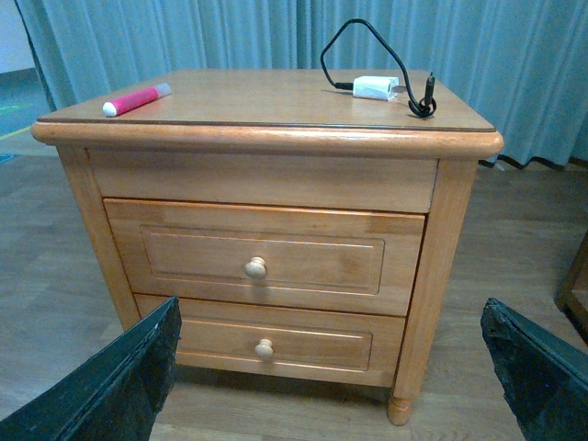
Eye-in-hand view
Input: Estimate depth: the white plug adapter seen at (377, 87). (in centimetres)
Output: 44.0 centimetres
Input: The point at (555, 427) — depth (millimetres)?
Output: 76 millimetres
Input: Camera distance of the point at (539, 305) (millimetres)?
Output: 821 millimetres
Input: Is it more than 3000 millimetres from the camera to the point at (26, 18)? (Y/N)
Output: N
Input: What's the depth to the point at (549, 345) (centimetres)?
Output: 7.8 centimetres
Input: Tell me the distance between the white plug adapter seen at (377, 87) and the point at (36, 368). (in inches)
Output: 31.0 inches
